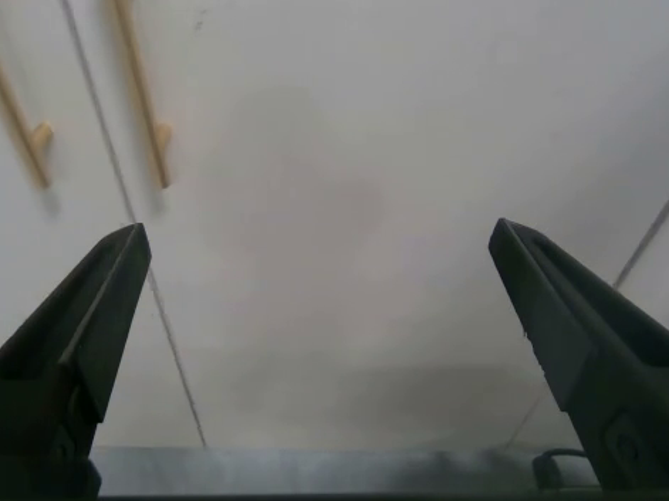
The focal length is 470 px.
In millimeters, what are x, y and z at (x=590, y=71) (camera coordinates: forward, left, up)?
(257, -134, 94)

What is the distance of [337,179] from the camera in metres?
0.29

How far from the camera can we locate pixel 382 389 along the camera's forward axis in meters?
0.48

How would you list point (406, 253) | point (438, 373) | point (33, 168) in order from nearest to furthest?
1. point (33, 168)
2. point (406, 253)
3. point (438, 373)

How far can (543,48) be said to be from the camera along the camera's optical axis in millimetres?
246

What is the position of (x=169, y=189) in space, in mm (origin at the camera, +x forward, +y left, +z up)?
(288, 106, 39)

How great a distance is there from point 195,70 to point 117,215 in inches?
4.68

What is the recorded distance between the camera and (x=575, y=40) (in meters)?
0.24

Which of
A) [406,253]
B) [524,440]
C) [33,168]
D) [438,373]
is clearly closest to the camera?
[33,168]

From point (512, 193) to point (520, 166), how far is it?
0.069ft

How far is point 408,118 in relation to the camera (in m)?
0.27

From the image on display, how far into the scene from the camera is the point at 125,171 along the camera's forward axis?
0.27 metres

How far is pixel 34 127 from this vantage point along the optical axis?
0.25 meters

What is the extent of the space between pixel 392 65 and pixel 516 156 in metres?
0.10

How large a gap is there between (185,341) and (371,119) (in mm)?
260

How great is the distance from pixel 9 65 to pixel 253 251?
182 mm

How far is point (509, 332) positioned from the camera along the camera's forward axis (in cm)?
42.3

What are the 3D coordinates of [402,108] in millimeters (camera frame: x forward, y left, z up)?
(262, -37, 79)

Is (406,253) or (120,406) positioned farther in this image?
(120,406)

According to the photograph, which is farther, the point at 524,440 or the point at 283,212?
the point at 524,440

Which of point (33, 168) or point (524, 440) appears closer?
point (33, 168)

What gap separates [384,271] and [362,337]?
85 millimetres

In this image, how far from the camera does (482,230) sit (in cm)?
33.2
